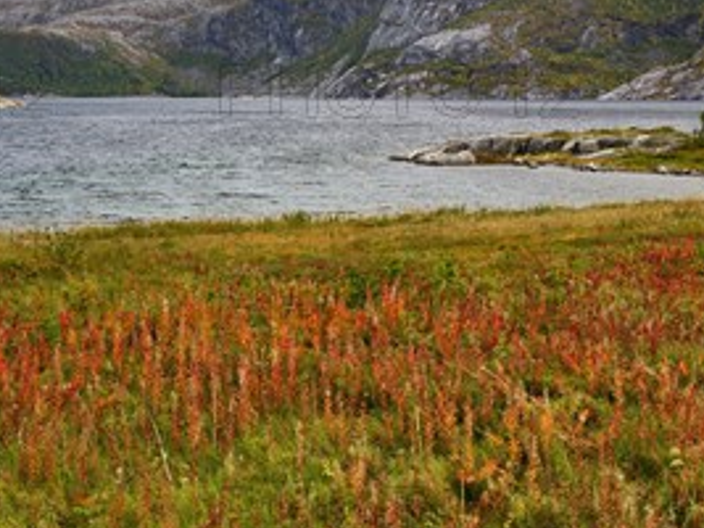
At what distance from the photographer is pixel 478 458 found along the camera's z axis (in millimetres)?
11499

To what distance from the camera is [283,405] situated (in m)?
13.6

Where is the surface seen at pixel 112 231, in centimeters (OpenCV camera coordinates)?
(-1102, -166, 4486)

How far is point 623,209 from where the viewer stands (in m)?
42.5

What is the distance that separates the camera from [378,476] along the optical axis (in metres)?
11.1

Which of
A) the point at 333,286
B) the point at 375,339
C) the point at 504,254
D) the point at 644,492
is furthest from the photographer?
the point at 504,254

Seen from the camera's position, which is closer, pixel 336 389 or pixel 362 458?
pixel 362 458

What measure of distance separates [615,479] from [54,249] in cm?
2224

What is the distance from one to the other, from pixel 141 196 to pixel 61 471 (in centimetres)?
6756

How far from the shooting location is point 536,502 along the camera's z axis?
9945mm

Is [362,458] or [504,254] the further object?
[504,254]

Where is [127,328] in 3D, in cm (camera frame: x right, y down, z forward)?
(-400, 112, 1766)

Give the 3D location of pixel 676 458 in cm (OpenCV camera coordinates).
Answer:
(385, 230, 1076)

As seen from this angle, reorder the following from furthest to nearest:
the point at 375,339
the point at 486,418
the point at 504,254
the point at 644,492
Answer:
the point at 504,254 → the point at 375,339 → the point at 486,418 → the point at 644,492

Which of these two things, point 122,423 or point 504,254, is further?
point 504,254

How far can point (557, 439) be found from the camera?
448 inches

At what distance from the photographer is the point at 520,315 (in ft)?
57.8

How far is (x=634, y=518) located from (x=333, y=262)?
1705 centimetres

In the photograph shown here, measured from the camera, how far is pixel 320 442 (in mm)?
12142

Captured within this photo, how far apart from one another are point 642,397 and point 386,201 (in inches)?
2355

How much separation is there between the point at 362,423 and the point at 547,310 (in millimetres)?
6673

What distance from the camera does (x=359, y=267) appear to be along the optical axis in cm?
2428

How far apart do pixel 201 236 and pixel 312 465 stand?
29.8m
